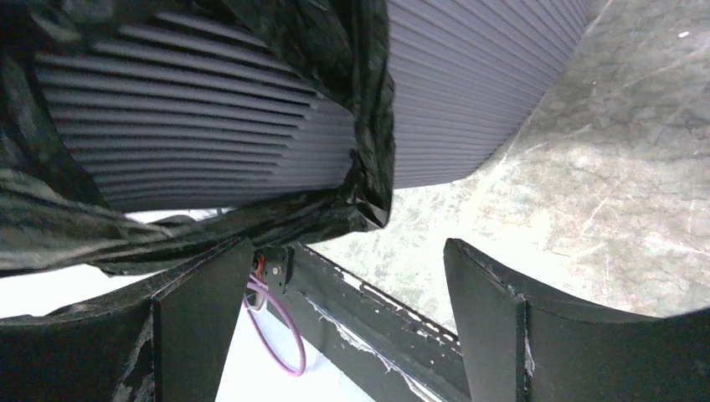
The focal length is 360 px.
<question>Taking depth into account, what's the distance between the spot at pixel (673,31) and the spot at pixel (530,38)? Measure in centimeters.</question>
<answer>9.9 cm</answer>
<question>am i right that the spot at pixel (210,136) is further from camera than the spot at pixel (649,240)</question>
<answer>no</answer>
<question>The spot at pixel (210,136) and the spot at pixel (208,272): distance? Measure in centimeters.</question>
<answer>4.2 cm</answer>
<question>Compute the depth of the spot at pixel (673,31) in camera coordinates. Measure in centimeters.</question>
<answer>21.4 cm</answer>
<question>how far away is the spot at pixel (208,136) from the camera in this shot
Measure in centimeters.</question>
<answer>11.3 cm</answer>
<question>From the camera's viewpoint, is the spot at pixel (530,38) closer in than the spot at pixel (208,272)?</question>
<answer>no</answer>
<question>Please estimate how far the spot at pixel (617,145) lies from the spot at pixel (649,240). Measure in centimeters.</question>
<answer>6.3 cm</answer>
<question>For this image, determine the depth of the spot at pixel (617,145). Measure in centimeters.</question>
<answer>23.5 cm</answer>
